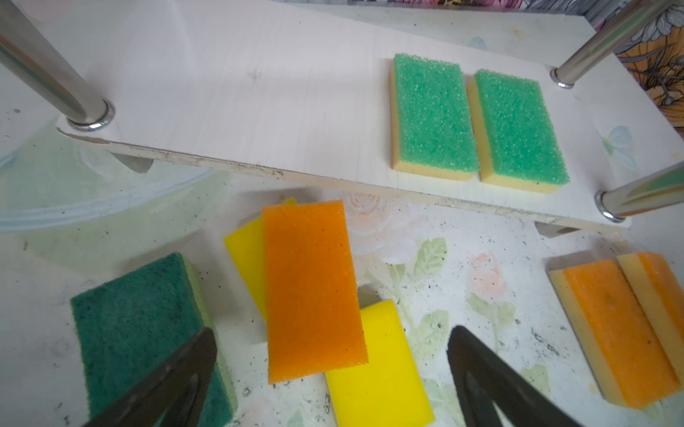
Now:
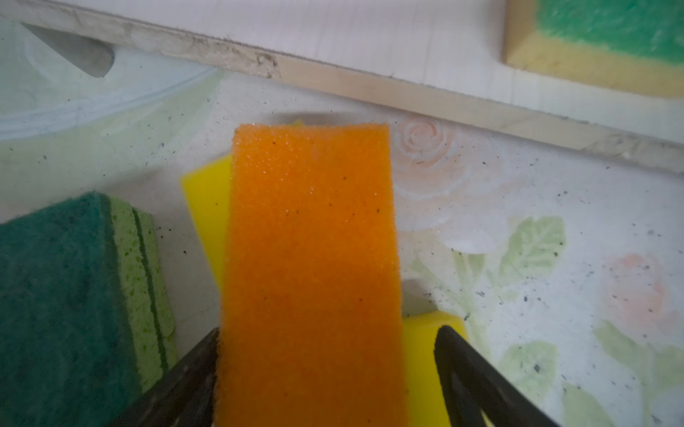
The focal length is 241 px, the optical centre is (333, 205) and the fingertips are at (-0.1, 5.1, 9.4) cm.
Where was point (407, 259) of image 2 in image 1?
[361, 272]
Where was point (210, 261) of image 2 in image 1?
[246, 286]
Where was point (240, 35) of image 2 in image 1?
[264, 162]
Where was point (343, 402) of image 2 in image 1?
[334, 343]
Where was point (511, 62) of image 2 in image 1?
[395, 169]
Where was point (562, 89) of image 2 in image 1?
[418, 179]
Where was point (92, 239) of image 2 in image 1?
[179, 280]
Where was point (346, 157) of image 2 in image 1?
[323, 218]
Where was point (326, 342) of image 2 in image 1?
[323, 315]
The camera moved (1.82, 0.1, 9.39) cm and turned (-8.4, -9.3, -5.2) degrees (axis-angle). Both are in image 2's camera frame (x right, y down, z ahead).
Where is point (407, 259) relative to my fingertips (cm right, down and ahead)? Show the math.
Match in image 1: (361, 272)
Lens distortion: small, but non-square pixels can throw off triangulation
Depth by eye ~ 14.3 cm
Right of the camera ~ 4.4 cm
Down from the camera ~ 3.0 cm
From the fingertips = (right, down, depth) - fingertips = (4.4, 3.0, 14.3) - (-0.1, 5.1, 9.4) = (4.5, -2.1, 4.9) cm
Would closing now pinch that exact spot? no
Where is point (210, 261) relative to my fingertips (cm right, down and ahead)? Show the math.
Match in image 1: (246, 286)
Lens distortion: small
Without the rotation = (246, 286) rotated by (8.4, 9.3, 5.2) degrees = (285, 240)
Parallax in x = 285 - 210 = 75 px
Pixels from centre = 285 - 333 = -48 px
Depth = (focal length * move right - pixels from centre * move ahead) / parallax = (241 * 1.82 - (-48) * 9.39) / 75 = (438.62 - (-450.72)) / 75 = 889.34 / 75 = 11.9 cm
Right of the camera ~ -6.1 cm
Down from the camera ~ 2.6 cm
From the fingertips = (right, down, depth) - fingertips = (-6.1, 2.6, 11.9) - (-0.1, 5.1, 9.4) = (-6.0, -2.5, 2.5) cm
Would closing now pinch that exact spot? no
